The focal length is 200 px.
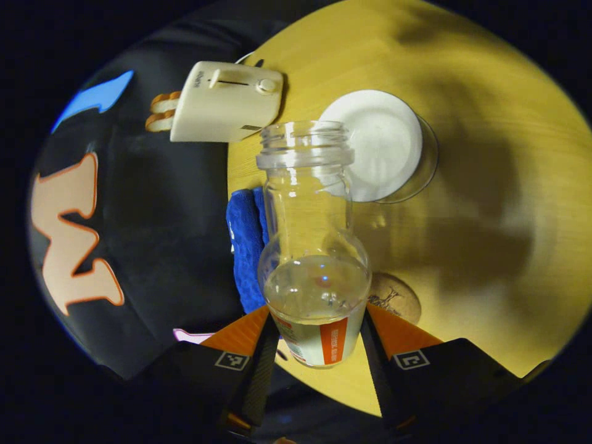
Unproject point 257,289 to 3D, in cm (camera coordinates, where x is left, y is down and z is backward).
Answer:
(7.2, 13.7, -33.3)

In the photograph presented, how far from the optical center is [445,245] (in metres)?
0.12

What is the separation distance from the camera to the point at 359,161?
0.439 feet

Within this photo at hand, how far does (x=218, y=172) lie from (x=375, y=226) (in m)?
0.42

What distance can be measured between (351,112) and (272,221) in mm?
109

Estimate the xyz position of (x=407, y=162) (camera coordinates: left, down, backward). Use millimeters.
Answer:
(-68, -43, -103)

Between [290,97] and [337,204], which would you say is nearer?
[337,204]

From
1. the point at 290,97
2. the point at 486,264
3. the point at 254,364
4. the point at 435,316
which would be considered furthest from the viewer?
the point at 290,97

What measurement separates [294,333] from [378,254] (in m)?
0.12

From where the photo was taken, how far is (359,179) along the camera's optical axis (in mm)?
132

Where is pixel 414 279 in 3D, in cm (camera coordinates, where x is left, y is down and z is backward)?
(-10.3, 5.8, -14.4)

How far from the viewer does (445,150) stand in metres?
0.11

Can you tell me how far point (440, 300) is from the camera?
0.12m

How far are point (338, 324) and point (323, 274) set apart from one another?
0.107 feet

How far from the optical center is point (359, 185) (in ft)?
0.43

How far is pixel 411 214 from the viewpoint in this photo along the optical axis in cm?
14.2

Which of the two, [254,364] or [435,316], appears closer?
[254,364]

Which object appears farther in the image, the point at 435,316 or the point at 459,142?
the point at 435,316

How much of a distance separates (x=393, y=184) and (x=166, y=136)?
1.587 feet

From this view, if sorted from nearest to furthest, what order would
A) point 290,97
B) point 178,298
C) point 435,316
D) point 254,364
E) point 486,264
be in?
point 254,364
point 486,264
point 435,316
point 290,97
point 178,298

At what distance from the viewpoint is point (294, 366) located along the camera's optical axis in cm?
37.2

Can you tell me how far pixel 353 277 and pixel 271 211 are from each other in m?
0.05

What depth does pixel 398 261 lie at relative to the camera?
15.6cm
